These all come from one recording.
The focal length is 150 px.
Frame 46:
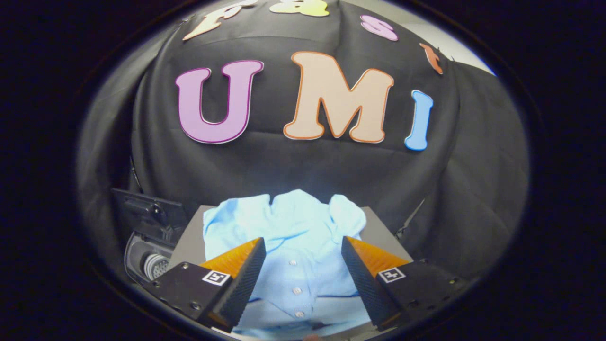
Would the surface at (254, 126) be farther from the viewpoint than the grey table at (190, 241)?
yes
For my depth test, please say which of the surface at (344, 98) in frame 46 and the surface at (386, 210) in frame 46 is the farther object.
the surface at (386, 210) in frame 46
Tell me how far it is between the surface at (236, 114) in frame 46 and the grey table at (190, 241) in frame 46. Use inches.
approx. 14.7 inches
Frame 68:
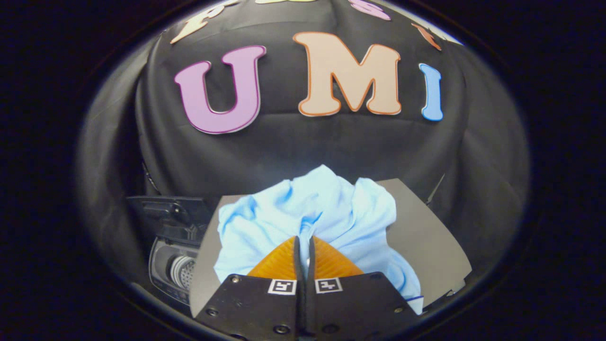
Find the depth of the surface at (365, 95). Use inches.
approx. 14.2 inches
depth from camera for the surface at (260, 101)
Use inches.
approx. 13.9 inches
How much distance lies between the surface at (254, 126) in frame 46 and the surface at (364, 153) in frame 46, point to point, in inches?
approx. 14.4 inches
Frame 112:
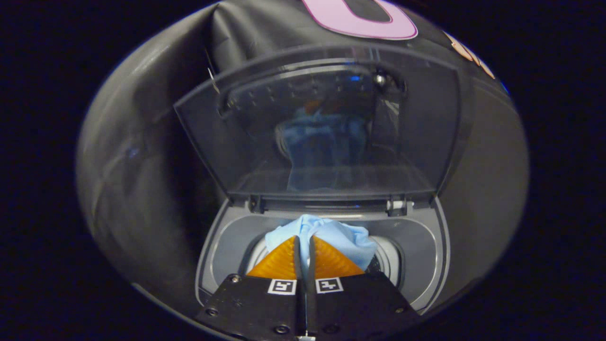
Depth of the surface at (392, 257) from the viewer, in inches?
approx. 7.9 inches
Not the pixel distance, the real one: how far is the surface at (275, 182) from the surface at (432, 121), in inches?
approx. 9.7 inches
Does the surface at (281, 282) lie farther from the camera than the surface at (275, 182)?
no
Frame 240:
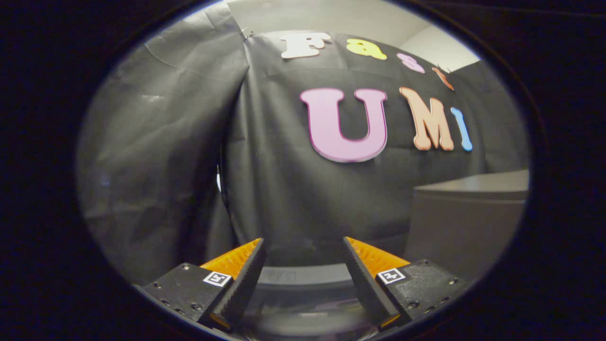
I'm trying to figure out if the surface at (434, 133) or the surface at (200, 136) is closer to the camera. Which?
the surface at (200, 136)
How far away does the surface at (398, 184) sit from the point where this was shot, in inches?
approx. 14.6 inches
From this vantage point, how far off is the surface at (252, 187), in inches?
approx. 14.4 inches
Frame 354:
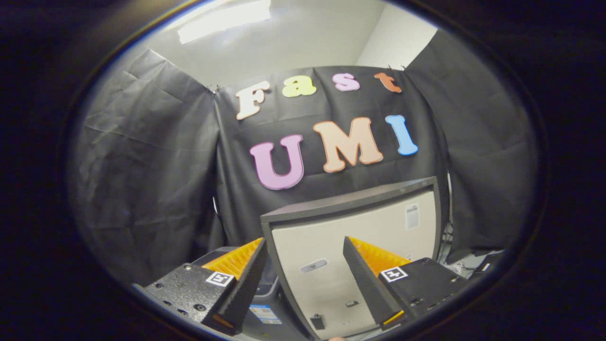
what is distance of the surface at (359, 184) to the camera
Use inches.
approx. 30.1 inches
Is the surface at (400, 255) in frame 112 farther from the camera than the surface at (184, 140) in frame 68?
no
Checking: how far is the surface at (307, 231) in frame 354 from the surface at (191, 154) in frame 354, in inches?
approx. 29.6 inches
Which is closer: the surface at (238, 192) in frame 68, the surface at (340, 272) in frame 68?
the surface at (340, 272) in frame 68
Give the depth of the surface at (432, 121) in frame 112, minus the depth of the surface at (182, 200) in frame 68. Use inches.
-5.8 inches
